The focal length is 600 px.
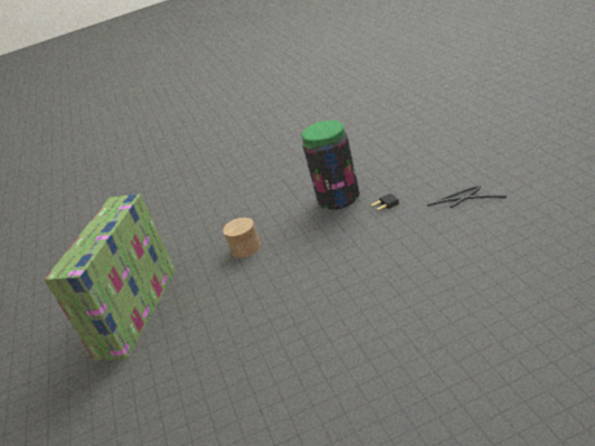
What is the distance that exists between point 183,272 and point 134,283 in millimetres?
132

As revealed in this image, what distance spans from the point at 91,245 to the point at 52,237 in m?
0.476

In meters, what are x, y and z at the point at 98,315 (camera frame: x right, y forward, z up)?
(-0.285, 0.868, -0.134)

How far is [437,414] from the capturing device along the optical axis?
0.697 meters

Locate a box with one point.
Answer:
[113,277]

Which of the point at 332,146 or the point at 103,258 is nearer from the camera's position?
the point at 103,258

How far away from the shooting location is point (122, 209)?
0.967m

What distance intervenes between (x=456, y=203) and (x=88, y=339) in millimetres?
636

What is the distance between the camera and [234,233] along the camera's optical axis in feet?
3.443

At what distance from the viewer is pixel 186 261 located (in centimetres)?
110.4

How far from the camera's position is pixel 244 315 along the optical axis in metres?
0.933

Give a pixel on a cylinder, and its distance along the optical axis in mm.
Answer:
[242, 237], 1045 mm

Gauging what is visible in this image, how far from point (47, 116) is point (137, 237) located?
1.288m

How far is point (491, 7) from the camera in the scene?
187.2 centimetres

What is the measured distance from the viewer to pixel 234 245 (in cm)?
105.6

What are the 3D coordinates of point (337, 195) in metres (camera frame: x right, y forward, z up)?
(0.072, 1.100, 0.050)

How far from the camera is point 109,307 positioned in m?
0.884

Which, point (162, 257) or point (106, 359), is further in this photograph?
point (162, 257)

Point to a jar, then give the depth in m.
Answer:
(330, 164), 1.067 m
